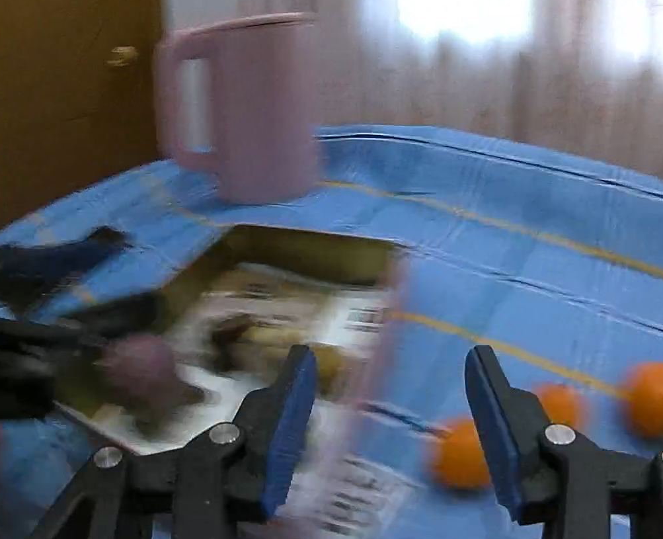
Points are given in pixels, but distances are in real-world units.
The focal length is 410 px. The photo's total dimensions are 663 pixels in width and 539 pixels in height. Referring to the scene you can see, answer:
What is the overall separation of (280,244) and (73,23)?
0.99 metres

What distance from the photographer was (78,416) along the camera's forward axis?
6.31 inches

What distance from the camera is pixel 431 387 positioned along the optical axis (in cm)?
22.3

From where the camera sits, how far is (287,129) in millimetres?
432

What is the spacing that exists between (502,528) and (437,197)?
0.34 m

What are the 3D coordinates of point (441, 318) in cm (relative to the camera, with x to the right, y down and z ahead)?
(7.6, 3.4, 27.3)

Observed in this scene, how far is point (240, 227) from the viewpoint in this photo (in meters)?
0.32

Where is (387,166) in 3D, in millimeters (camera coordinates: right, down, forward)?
(65, -122, 469)

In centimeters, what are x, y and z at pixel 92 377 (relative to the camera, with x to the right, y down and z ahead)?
(-13.9, 6.2, 19.8)

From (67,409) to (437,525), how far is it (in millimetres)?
184

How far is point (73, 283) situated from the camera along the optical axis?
34.7 cm

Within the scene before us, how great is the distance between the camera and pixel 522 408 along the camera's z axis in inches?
3.26

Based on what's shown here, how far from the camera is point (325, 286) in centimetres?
31.3

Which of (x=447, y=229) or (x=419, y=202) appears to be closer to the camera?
(x=447, y=229)

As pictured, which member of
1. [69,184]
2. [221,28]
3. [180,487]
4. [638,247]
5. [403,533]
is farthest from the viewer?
[69,184]

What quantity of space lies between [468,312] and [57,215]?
0.48 metres

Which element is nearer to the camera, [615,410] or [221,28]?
[615,410]

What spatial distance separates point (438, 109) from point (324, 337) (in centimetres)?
112.6

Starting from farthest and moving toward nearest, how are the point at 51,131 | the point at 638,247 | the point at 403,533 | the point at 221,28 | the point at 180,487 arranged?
the point at 51,131 → the point at 221,28 → the point at 638,247 → the point at 403,533 → the point at 180,487

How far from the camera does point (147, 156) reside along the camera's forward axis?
105.7 centimetres

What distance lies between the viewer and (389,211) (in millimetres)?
415

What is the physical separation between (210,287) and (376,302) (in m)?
0.13

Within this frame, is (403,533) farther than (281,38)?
No
